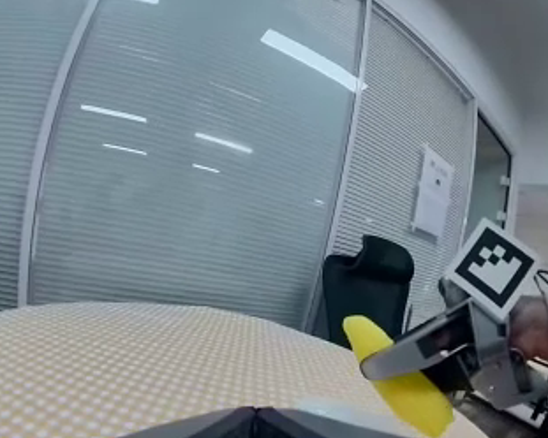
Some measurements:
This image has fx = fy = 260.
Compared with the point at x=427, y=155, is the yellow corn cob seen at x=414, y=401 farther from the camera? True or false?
False
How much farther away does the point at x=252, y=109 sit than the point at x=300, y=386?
About 552 millimetres further away.
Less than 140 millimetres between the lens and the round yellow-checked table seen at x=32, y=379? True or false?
False
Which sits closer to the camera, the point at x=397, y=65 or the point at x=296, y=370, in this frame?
The point at x=296, y=370 is closer.
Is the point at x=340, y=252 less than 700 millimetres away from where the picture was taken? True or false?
False
